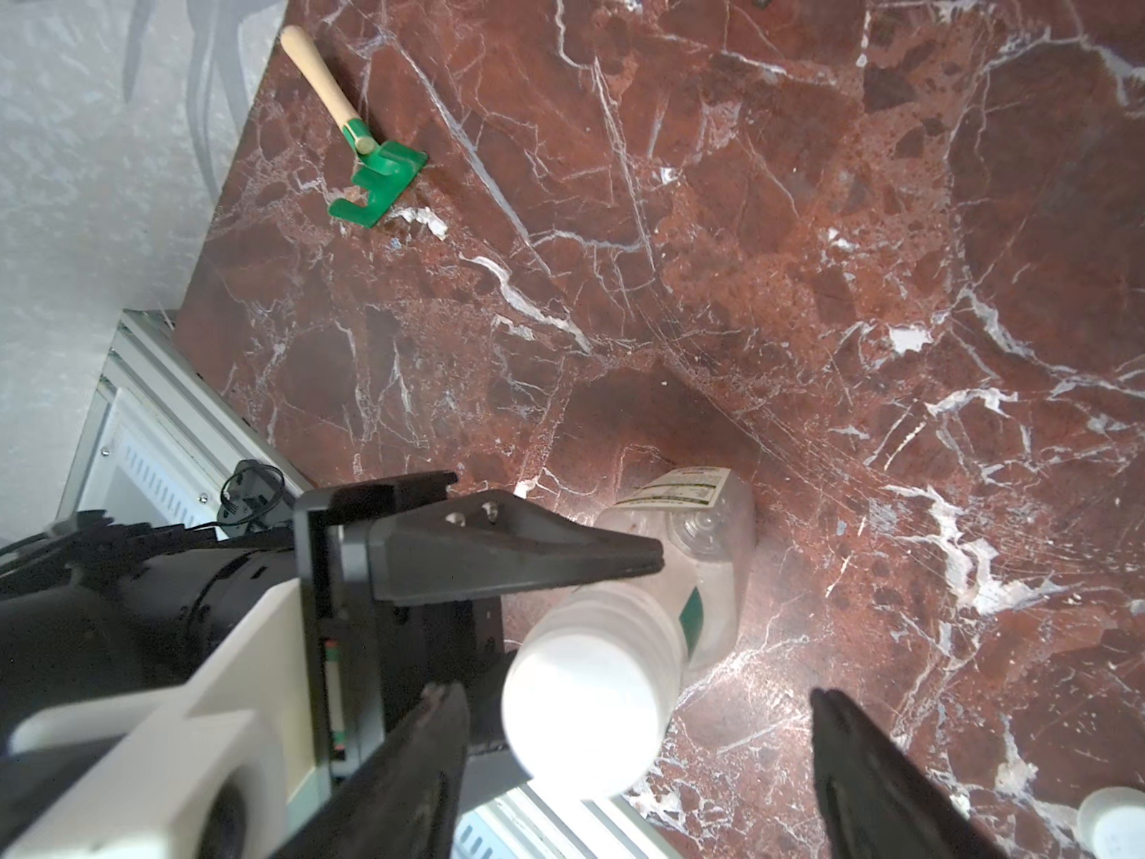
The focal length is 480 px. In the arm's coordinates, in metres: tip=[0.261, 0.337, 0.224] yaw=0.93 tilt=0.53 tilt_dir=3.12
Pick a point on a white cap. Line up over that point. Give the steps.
White cap: pixel (1128, 827)
Where the gripper would land: (654, 676)
Error right in the picture ~ 0.188 m
Error up in the picture ~ -0.137 m
Picture right, in the arm's axes = (cos(yaw), sin(yaw)) = (cos(0.93), sin(0.93)) = (0.598, 0.802)
Picture up, in the arm's axes = (-sin(yaw), cos(yaw)) = (-0.802, 0.598)
Move = error right * picture right + error up * picture up = 0.188 * (0.598, 0.802) + (-0.137) * (-0.802, 0.598) = (0.222, 0.069) m
Target = tip + move = (0.261, 0.337) + (0.222, 0.069) = (0.483, 0.406) m
Length of the move = sqrt(0.222**2 + 0.069**2) = 0.232 m
Lined up already (within 0.02 m)? 0.232 >= 0.02, so no
